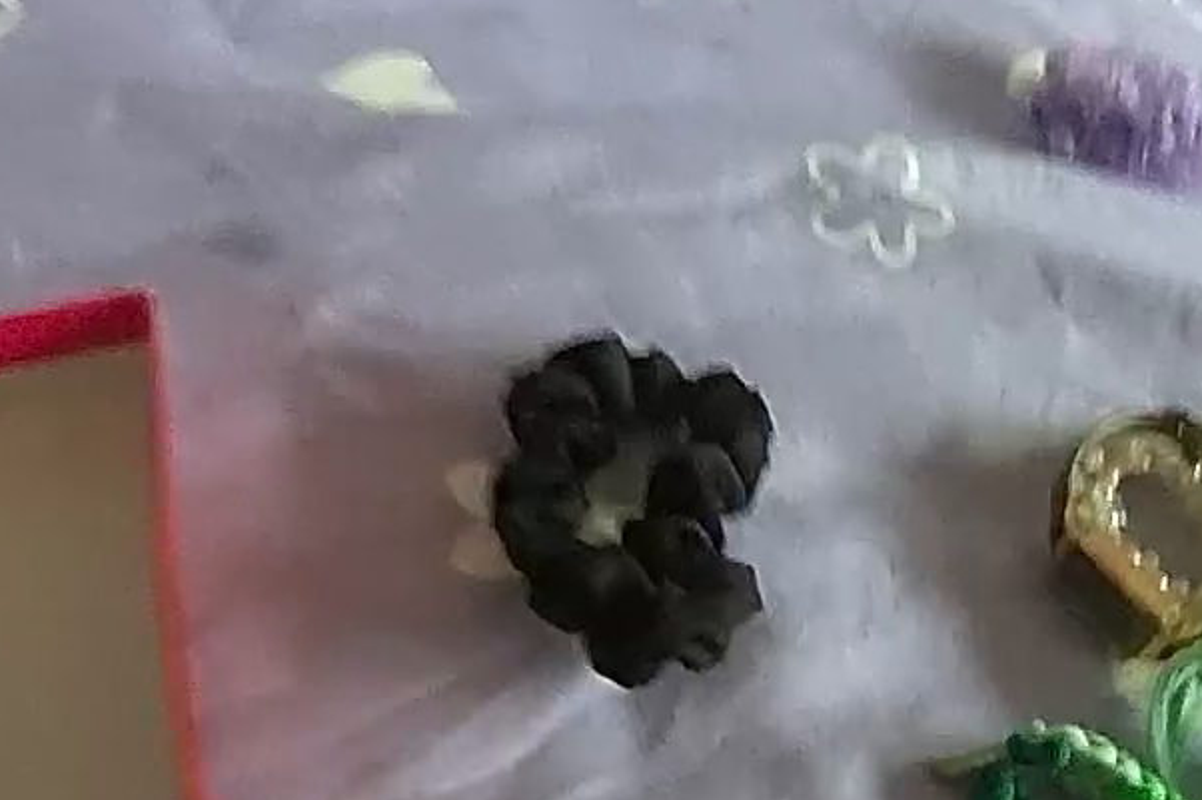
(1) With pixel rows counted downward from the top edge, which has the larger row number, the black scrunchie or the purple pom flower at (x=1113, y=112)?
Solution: the black scrunchie
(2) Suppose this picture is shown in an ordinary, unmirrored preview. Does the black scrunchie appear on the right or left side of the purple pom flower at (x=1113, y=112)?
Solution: left
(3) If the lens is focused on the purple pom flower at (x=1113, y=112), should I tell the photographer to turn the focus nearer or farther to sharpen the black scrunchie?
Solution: nearer
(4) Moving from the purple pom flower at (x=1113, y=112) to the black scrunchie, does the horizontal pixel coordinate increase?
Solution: no
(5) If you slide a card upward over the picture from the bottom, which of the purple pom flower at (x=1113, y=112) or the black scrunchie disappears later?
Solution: the purple pom flower
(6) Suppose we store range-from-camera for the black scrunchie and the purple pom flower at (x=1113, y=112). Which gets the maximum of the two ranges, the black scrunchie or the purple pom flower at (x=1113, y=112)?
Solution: the purple pom flower
